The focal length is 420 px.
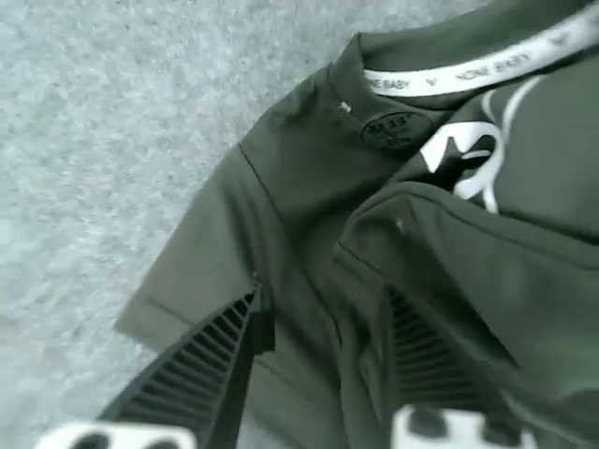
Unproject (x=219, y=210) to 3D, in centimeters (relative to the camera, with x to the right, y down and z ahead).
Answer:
(-3.3, -0.6, 17.6)

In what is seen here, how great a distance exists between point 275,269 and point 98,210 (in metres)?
0.090

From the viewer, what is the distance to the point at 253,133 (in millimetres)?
194

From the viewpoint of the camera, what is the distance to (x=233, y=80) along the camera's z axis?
0.677ft

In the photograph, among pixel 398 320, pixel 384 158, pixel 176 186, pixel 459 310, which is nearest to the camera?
pixel 398 320

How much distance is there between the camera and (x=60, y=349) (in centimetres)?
18.4

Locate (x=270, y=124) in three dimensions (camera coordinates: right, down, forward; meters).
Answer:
(-0.012, -0.045, 0.187)

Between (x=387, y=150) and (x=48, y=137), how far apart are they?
159mm

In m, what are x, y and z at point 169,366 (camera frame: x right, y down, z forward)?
(-0.028, 0.031, 0.093)

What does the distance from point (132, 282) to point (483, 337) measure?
14.3 cm

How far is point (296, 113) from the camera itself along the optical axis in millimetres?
180

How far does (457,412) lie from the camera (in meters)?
0.079

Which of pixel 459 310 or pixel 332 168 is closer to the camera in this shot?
pixel 459 310

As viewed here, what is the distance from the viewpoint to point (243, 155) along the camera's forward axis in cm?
18.4

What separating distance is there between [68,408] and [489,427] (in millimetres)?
171

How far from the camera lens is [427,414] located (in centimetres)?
7.8

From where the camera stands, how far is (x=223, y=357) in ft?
0.329

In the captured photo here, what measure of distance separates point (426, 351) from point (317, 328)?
2.87 inches

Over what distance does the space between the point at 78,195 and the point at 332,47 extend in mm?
141

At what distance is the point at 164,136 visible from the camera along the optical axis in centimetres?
20.1

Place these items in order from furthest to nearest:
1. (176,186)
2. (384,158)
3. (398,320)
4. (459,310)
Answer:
1. (176,186)
2. (384,158)
3. (459,310)
4. (398,320)

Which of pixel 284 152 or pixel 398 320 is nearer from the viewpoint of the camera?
pixel 398 320

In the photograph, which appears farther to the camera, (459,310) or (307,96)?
(307,96)
